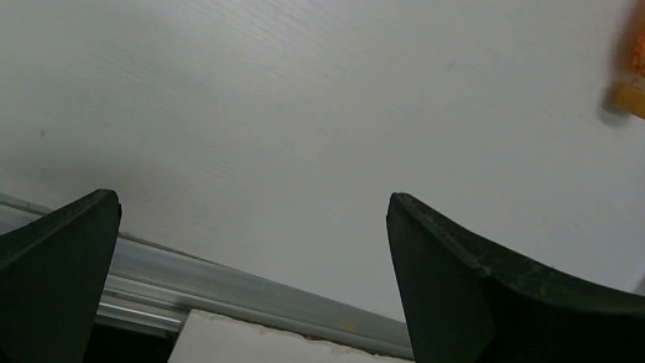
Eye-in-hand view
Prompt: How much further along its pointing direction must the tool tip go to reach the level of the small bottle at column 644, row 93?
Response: 18.4cm.

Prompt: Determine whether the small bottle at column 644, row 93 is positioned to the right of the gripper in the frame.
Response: Yes.

